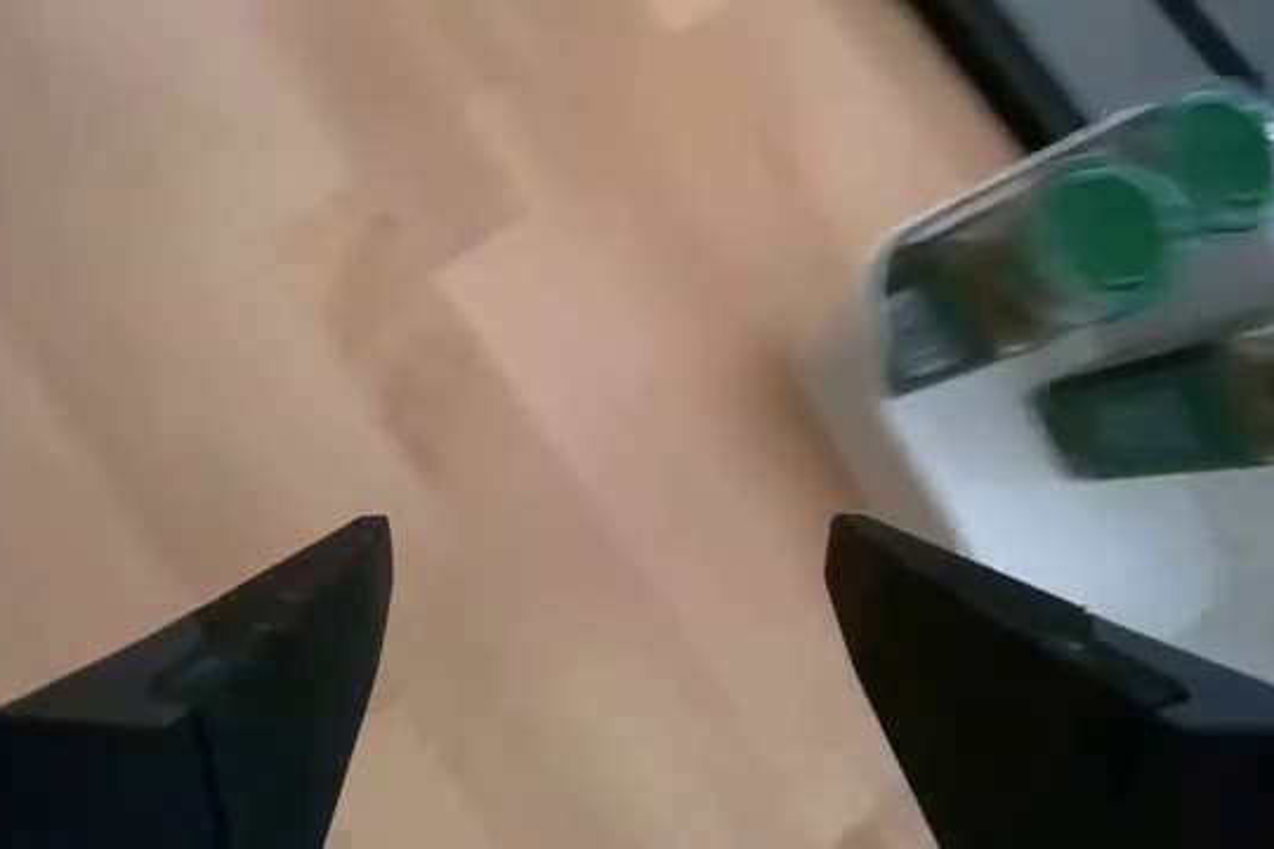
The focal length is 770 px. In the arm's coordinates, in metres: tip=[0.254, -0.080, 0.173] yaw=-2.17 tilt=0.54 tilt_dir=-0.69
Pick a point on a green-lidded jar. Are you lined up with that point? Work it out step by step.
Green-lidded jar: at (1183, 411)
Where the gripper would land: (541, 553)
Gap right in the image ≈ 0.212 m
Gap up in the image ≈ 0.046 m
Image right, in the arm's axes = (cos(yaw), sin(yaw)) = (cos(-2.17), sin(-2.17)) = (-0.564, -0.826)
Image up, in the arm's axes = (-sin(yaw), cos(yaw)) = (0.826, -0.564)
Move = gap right × image right + gap up × image up = 0.212 × (-0.564, -0.826) + 0.046 × (0.826, -0.564) = (-0.082, -0.201) m
New position = tip + move = (0.254, -0.080) + (-0.082, -0.201) = (0.172, -0.281) m
Distance to move = √((-0.082)² + (-0.201)²) = 0.217 m
Lined up (within 0.02 m)? 0.217 ≥ 0.02, so no
